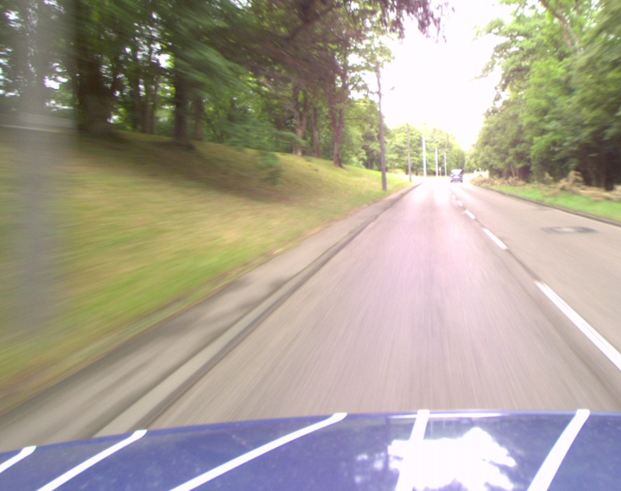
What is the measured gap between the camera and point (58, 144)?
14461 mm

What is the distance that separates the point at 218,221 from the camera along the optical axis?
39.1 feet

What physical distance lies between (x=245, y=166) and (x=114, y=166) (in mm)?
9694

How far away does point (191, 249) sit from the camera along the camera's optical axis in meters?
9.10

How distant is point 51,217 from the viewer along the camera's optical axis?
8.91m

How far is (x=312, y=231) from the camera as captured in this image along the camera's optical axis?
1286 centimetres

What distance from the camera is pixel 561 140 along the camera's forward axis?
2397 centimetres

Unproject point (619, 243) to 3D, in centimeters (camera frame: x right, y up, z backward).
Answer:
(653, -6, -891)

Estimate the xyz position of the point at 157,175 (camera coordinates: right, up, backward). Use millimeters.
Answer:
(-4074, 2036, -14577)

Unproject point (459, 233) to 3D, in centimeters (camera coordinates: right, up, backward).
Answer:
(394, 25, -1195)

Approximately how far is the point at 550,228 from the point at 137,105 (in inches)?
1267

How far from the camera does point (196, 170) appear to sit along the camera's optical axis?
58.0 feet

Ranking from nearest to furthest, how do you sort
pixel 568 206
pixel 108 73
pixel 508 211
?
pixel 108 73 < pixel 568 206 < pixel 508 211

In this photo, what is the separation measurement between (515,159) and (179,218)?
35.9m

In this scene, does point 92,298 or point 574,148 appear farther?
point 574,148

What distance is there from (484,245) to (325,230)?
15.9 feet

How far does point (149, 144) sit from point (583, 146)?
19080 mm

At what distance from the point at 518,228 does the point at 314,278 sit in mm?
7312

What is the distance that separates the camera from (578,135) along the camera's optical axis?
63.4 feet

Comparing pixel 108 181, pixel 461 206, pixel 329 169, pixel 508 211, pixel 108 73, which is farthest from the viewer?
pixel 329 169

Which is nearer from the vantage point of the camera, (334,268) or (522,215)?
(334,268)

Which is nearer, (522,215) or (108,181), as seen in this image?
(108,181)

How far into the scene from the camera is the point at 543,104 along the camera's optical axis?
22884 millimetres
